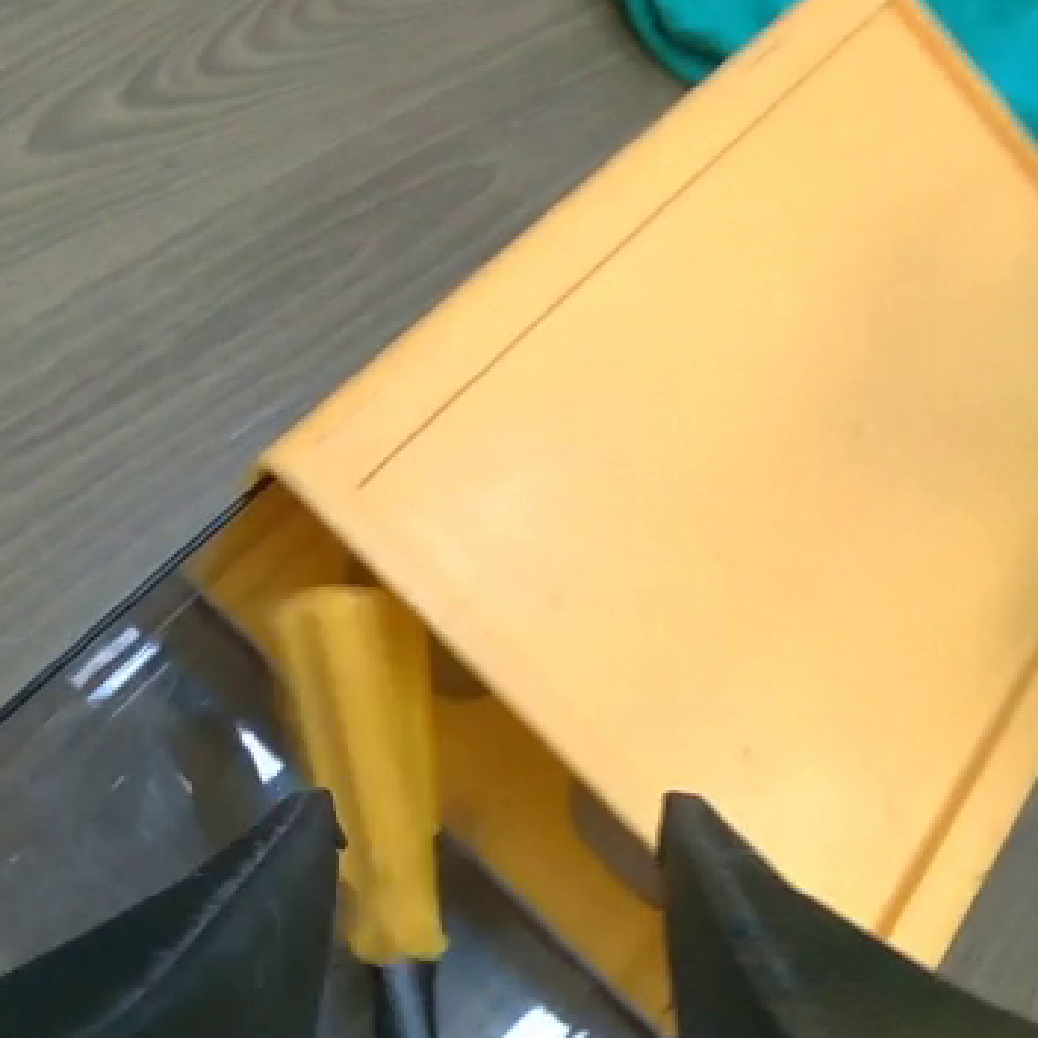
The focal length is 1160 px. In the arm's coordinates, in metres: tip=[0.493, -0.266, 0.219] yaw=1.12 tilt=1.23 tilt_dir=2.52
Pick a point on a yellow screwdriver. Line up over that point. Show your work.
Yellow screwdriver: at (349, 644)
Where the gripper would land: (223, 936)
Offset right in the picture ≈ -0.005 m, after correcting for the viewing angle (in raw pixels, the point is right of the landing spot)
Offset up in the picture ≈ 0.040 m
Picture right, in the arm's axes = (cos(yaw), sin(yaw)) = (cos(1.12), sin(1.12)) = (0.436, 0.900)
Picture up, in the arm's axes = (-sin(yaw), cos(yaw)) = (-0.900, 0.436)
Move = offset right × picture right + offset up × picture up = -0.005 × (0.436, 0.900) + 0.040 × (-0.900, 0.436) = (-0.038, 0.013) m
Target = tip + move = (0.493, -0.266) + (-0.038, 0.013) = (0.455, -0.253) m
Length of the move = √((-0.038)² + 0.013²) = 0.040 m
Lined up to begin with (within 0.02 m)? 0.040 ≥ 0.02, so no
